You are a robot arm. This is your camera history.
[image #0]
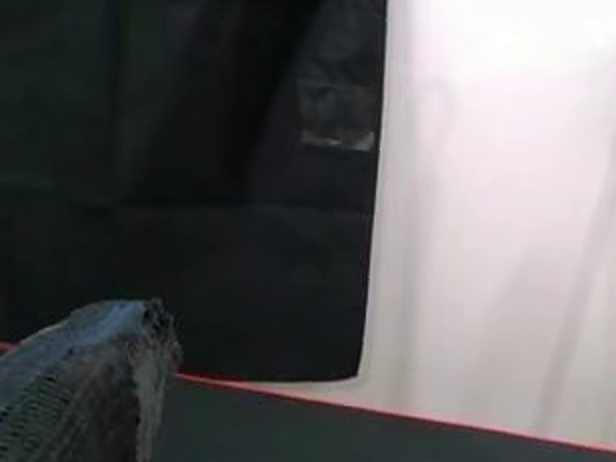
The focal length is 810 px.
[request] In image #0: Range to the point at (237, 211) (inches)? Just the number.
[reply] 29.5
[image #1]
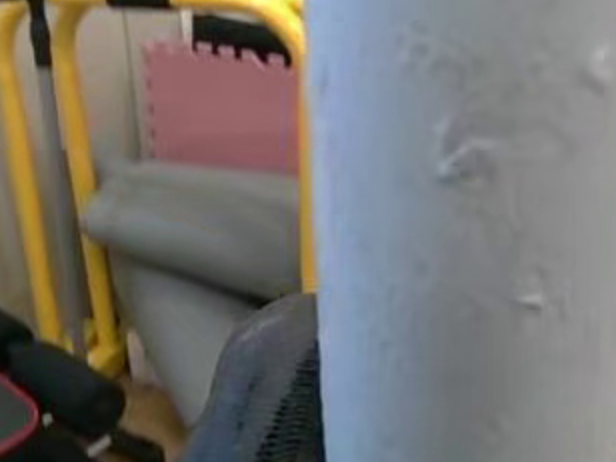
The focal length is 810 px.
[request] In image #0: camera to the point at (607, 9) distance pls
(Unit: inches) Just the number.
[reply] 28.3
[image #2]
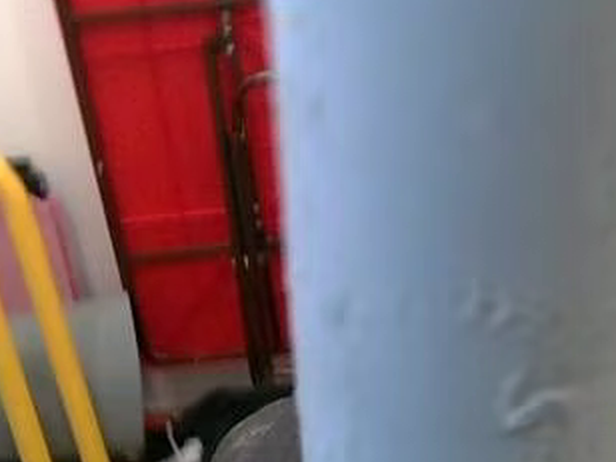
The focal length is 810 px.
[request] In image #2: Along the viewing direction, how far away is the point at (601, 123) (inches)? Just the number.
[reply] 1.8
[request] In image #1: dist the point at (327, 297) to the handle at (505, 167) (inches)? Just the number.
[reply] 0.6
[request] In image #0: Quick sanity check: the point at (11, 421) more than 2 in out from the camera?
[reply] Yes.
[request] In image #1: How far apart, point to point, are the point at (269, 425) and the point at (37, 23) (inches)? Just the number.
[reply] 41.7
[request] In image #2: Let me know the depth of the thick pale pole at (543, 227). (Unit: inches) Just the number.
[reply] 1.9
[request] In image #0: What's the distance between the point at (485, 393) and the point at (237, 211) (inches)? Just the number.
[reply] 15.2
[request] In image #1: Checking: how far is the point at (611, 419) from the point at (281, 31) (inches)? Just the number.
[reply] 39.9
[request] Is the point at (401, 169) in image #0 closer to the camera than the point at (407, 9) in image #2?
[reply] No.
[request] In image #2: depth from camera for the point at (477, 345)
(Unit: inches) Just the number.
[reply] 2.0
